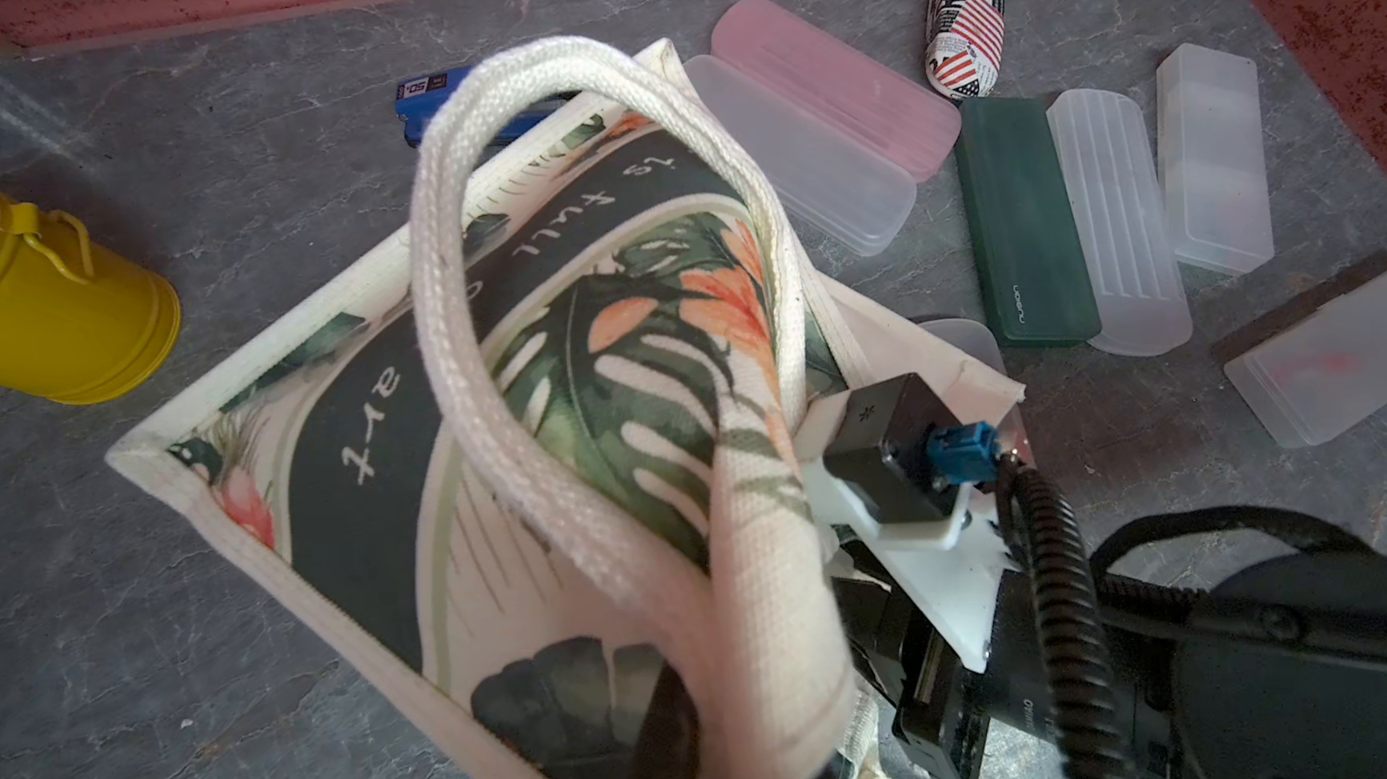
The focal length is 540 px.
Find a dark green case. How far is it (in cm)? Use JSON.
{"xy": [1036, 289], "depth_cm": 38.8}
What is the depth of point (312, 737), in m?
0.30
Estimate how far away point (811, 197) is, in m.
0.41
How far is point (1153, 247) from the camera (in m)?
0.41
